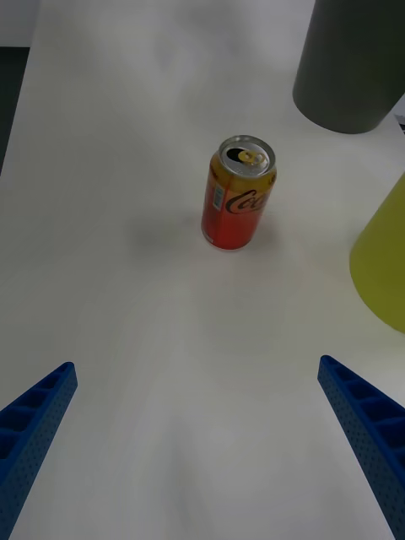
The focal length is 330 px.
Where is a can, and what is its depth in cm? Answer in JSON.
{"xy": [240, 179], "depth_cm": 29.7}
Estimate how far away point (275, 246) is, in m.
0.411
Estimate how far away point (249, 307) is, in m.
0.368
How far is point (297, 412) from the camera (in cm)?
32.0
